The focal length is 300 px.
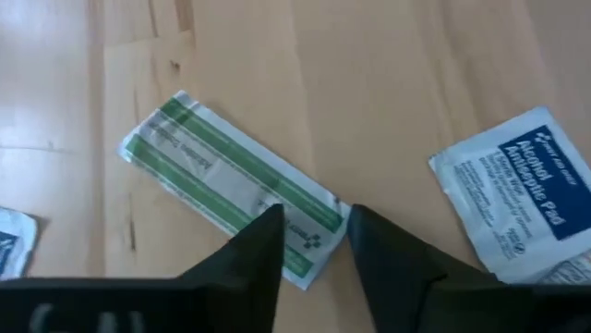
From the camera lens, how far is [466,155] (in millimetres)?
106

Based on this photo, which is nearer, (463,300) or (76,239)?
(463,300)

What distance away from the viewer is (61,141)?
127mm

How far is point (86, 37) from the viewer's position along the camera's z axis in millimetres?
133

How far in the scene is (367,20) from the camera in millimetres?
118

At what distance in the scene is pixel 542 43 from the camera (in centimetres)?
10.8

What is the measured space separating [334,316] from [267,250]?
50 mm

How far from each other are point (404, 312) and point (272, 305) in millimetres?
33

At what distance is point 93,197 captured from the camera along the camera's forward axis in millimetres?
121

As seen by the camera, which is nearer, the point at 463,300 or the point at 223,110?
the point at 463,300

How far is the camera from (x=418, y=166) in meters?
0.107

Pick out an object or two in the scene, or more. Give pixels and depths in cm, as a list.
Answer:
- white squarish packet (512,203): 10.1 cm
- long green-striped strip packet (222,180): 11.6 cm

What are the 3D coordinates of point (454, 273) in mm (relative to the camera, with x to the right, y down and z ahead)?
(32, 21, 61)

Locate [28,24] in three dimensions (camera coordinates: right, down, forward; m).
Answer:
(-0.125, -0.067, 0.138)

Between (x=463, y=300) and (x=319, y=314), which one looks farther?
(x=319, y=314)

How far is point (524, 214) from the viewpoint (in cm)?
10.0

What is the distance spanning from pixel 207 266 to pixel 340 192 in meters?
0.060

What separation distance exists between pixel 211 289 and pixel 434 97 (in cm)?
10.5
